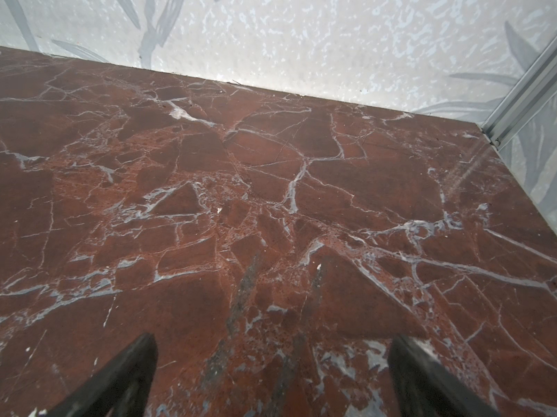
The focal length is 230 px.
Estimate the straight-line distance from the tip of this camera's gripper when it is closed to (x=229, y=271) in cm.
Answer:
9.7

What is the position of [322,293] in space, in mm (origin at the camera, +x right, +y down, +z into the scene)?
(33, 62, 183)

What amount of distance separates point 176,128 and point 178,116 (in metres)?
0.024

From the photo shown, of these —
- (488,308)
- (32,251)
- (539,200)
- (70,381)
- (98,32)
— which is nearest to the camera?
(70,381)

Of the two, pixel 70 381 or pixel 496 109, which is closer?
pixel 70 381

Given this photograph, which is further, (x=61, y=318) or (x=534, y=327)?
(x=534, y=327)

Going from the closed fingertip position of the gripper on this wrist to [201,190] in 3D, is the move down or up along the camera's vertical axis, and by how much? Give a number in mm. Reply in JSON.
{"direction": "up", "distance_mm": 68}

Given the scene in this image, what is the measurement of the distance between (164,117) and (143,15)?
0.191 metres

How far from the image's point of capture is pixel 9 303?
0.493 ft

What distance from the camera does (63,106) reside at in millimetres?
287

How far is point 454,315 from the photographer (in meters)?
0.186

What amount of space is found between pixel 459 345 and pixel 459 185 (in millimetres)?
180

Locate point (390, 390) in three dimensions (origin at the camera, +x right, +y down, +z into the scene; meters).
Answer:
(0.070, 0.108, 0.151)

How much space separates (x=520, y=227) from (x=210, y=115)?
0.372 m

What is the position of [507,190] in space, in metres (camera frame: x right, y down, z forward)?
(0.267, -0.019, 0.287)

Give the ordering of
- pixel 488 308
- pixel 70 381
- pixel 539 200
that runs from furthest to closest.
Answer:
pixel 539 200, pixel 488 308, pixel 70 381

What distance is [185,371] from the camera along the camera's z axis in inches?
5.57

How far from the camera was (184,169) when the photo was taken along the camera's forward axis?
0.246m

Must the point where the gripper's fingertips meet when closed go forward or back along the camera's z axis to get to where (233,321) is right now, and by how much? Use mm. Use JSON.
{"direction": "forward", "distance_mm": 69}

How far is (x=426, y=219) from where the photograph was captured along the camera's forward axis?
24.4cm

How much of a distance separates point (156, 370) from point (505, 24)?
532 millimetres

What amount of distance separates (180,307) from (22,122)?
0.297 metres

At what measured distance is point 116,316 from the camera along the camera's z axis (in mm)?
155

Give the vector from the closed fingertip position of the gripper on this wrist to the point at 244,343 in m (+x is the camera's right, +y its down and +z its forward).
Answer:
(-0.018, 0.033, 0.062)

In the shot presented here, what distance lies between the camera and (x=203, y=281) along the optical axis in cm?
17.6

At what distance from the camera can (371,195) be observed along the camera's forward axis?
0.836 feet
